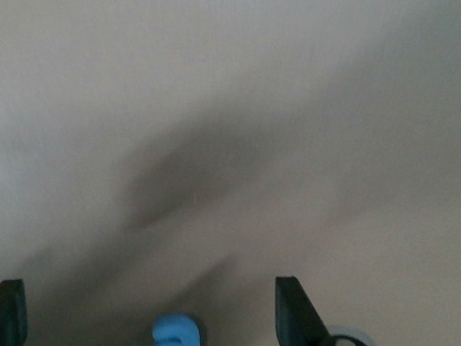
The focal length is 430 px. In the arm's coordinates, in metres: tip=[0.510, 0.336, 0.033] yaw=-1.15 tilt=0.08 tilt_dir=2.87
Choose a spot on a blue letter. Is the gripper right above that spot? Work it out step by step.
Blue letter: at (175, 331)
Going straight down, the gripper lands at: (159, 241)
Error right in the image ≈ 0.007 m
Error up in the image ≈ -0.043 m
Image right, in the arm's axes = (cos(yaw), sin(yaw)) = (cos(-1.15), sin(-1.15)) = (0.408, -0.913)
Image up, in the arm's axes = (-sin(yaw), cos(yaw)) = (0.913, 0.408)
Move = error right * image right + error up * image up = 0.007 * (0.408, -0.913) + (-0.043) * (0.913, 0.408) = (-0.036, -0.024) m
Target = tip + move = (0.510, 0.336) + (-0.036, -0.024) = (0.474, 0.312) m
Length of the move = sqrt((-0.036)^2 + (-0.024)^2) = 0.043 m
Lined up (within 0.02 m)? 0.043 >= 0.02, so no
